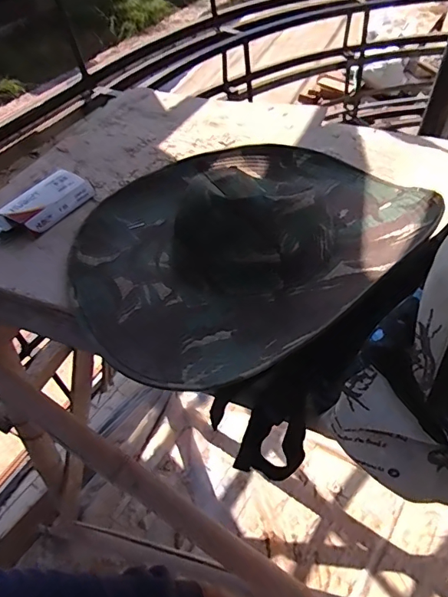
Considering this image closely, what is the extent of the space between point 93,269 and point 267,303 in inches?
8.77

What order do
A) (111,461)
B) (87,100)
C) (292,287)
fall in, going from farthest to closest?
(87,100) > (111,461) > (292,287)

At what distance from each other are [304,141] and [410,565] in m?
1.209

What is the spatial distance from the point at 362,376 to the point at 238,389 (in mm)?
170

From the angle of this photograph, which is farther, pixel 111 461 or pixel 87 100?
pixel 87 100

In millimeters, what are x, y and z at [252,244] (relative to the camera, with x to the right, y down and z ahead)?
(31, -58, 472)

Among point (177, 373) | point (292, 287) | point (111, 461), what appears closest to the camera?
point (177, 373)

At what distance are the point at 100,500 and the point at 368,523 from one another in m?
0.834

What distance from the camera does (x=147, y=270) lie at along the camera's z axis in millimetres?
555

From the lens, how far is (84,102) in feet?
4.545

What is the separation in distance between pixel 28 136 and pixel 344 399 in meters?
1.239

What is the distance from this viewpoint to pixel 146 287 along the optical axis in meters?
0.540

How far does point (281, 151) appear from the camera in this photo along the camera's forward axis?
2.262 ft

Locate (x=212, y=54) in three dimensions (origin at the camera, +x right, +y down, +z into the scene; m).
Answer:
(-0.046, -0.943, 1.700)

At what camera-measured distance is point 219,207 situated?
0.466 meters

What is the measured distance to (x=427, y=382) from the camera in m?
0.305

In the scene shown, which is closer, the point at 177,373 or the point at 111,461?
the point at 177,373

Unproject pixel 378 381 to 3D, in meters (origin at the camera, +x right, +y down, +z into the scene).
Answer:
(0.117, 0.063, 0.336)

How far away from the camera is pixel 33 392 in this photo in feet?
2.281

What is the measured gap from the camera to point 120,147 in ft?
2.493

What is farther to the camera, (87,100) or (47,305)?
(87,100)

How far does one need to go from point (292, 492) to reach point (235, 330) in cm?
110.9

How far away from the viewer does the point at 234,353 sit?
1.484 feet
